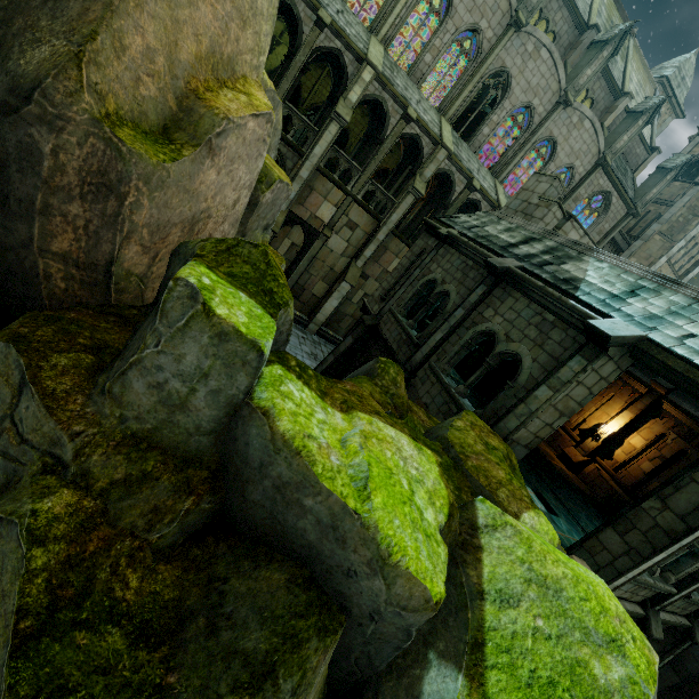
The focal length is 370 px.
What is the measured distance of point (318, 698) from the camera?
2643 millimetres

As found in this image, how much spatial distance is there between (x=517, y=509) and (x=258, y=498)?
4.22 m

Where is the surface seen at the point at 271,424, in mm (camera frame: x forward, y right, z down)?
(2886, -624, 598)

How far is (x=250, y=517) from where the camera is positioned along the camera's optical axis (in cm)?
292

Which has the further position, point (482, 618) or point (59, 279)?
point (59, 279)

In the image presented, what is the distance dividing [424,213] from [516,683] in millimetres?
27253

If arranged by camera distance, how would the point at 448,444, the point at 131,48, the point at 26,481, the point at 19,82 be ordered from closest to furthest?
the point at 26,481 < the point at 19,82 < the point at 131,48 < the point at 448,444

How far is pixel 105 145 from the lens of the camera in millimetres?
3300

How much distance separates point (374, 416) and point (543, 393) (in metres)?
5.44

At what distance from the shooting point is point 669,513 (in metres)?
7.19

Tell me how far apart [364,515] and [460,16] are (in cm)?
2842

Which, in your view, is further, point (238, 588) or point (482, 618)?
point (482, 618)

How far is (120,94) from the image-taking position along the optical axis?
343 cm

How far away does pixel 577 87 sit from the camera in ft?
81.0

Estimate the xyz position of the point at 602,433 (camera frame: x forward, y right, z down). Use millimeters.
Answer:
(17221, 11806, 3947)

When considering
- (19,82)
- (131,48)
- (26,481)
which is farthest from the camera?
(131,48)

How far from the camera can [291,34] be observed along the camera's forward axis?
19986 millimetres

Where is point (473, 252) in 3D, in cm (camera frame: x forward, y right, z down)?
(1184, 397, -308)

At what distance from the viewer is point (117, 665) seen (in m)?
2.18

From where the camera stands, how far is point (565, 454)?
17667mm

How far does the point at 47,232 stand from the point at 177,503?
2825 mm

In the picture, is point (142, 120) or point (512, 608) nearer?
point (512, 608)

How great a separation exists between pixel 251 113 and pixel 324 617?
5.27 meters
